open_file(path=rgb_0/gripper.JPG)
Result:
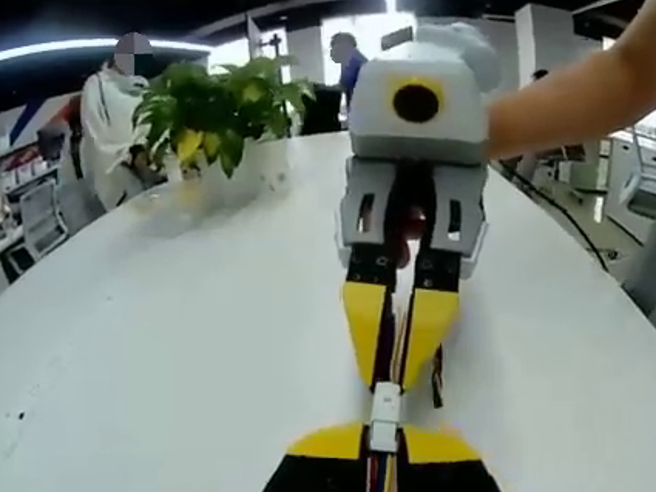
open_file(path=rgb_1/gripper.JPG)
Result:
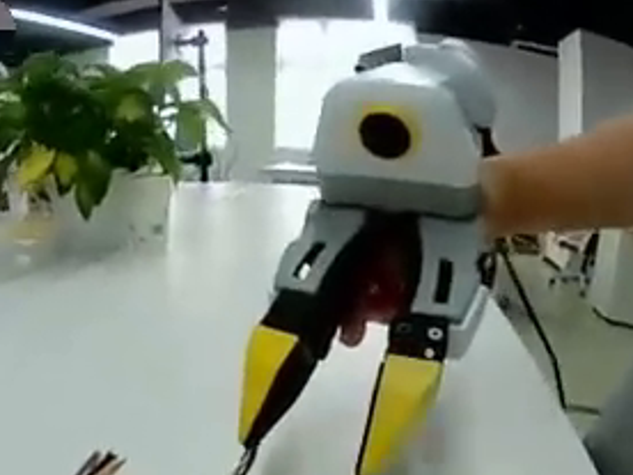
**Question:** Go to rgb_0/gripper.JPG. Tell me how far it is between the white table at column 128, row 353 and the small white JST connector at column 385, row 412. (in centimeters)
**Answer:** 26.1 centimetres

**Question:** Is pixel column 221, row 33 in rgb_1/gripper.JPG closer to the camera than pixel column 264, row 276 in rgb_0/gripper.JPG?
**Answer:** No

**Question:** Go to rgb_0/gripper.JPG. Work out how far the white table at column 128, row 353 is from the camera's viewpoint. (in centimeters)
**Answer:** 25.9 centimetres

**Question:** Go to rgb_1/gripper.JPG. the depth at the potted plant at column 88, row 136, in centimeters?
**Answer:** 59.9 centimetres

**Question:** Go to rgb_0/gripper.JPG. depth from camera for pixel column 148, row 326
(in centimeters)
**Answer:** 29.8 centimetres

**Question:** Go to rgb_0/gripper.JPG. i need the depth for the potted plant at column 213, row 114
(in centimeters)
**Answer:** 53.8 centimetres

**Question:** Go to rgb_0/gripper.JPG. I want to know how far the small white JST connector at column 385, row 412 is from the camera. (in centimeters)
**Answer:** 11.7 centimetres

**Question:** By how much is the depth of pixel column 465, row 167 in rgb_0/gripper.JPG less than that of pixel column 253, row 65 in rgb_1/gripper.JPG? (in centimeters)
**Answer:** 520.1 centimetres

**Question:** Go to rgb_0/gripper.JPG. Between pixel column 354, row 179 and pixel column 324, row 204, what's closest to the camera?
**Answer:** Pixel column 354, row 179

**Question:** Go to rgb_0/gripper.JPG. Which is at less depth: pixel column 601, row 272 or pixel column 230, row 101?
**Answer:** Pixel column 601, row 272

